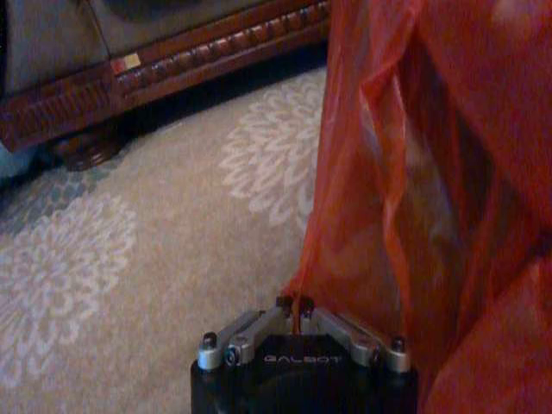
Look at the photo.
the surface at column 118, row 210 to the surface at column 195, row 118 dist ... 10.2 inches.
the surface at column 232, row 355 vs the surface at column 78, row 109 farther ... The surface at column 78, row 109.
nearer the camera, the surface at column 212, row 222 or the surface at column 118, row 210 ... The surface at column 212, row 222.
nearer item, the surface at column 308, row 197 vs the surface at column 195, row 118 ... The surface at column 308, row 197.
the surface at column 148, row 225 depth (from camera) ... 19.6 inches.
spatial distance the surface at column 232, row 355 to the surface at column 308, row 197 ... 13.8 inches.
